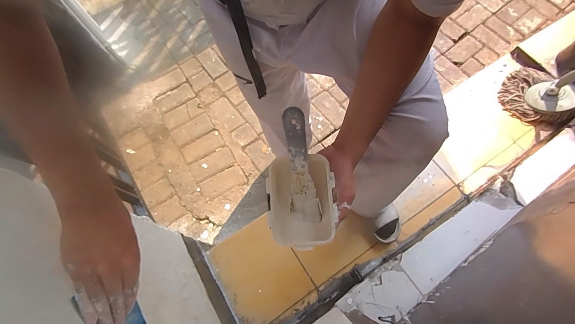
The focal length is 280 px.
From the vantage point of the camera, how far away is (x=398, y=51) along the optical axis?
16.17 inches

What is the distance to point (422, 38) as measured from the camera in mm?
399

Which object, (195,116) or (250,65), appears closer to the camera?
(250,65)

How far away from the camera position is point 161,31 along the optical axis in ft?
5.461

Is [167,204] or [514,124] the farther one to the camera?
[167,204]

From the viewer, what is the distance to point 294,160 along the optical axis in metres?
0.424

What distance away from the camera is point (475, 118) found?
3.360 ft

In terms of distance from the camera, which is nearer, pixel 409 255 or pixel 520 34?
pixel 409 255

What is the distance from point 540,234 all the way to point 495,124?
1.983 ft

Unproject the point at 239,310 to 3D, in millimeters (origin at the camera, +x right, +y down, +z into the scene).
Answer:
(-145, 455, 856)

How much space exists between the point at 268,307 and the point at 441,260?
52.1 centimetres

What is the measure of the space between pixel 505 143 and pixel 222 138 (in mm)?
1170

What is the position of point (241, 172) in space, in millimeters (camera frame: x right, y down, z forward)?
(-213, 48, 1320)

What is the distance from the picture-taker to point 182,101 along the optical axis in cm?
144.0

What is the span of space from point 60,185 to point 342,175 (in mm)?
373

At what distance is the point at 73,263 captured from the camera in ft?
1.120

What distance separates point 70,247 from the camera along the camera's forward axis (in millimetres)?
337

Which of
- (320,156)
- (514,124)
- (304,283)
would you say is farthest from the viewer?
(514,124)

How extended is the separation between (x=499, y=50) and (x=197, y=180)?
64.33 inches

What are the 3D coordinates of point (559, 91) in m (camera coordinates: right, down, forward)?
(0.935, -0.242, 0.921)

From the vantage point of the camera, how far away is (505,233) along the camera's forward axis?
671mm

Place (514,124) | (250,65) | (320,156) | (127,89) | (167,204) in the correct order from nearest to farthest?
(320,156), (250,65), (514,124), (167,204), (127,89)

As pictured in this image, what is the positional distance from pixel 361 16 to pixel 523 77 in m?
0.954
